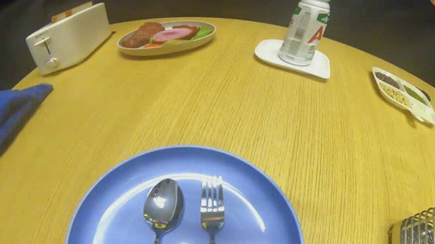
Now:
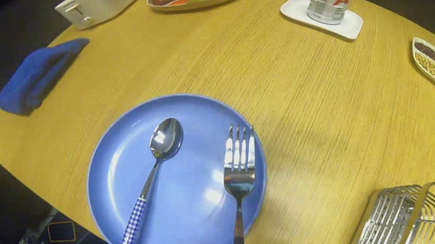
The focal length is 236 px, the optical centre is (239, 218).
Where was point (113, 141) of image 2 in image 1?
[95, 209]
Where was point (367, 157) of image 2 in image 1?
[375, 195]
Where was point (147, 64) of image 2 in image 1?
[123, 116]
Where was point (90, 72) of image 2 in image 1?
[55, 126]
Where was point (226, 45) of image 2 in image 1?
[207, 94]
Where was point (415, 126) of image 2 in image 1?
[401, 156]
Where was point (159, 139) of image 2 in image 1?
[158, 206]
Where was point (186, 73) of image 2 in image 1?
[171, 125]
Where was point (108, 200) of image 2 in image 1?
out of view
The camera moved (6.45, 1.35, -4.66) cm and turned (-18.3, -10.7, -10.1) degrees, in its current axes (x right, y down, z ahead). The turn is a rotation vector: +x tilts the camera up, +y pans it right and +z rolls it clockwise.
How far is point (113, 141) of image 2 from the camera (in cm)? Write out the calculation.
In image 1: (95, 209)
Lens distortion: too large to triangulate
Estimated depth ≈ 24.2 cm
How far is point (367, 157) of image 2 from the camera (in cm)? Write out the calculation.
In image 1: (375, 195)
Lens distortion: too large to triangulate
Estimated depth ≈ 24.7 cm
